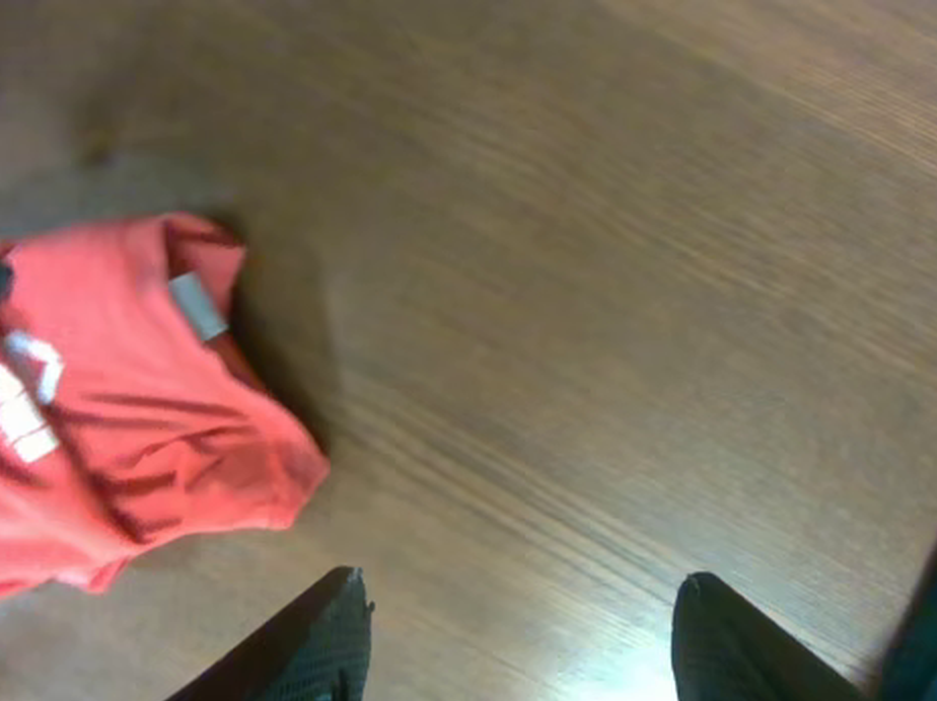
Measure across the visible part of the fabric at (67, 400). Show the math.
True span ~ 17.2 cm
Edges: (13, 241), (123, 565)
Span in pixels = sqrt((123 - 13)**2 + (565 - 241)**2) = 342 px
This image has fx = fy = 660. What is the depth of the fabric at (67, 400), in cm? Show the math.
Depth = focal length * true span / span in pixels = 660 * 17.2 / 342 = 33.2 cm
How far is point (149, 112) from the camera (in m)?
0.36
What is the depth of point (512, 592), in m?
0.37
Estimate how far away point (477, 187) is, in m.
0.35
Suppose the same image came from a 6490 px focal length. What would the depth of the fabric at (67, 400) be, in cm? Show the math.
Depth = focal length * true span / span in pixels = 6490 * 17.2 / 342 = 326.4 cm
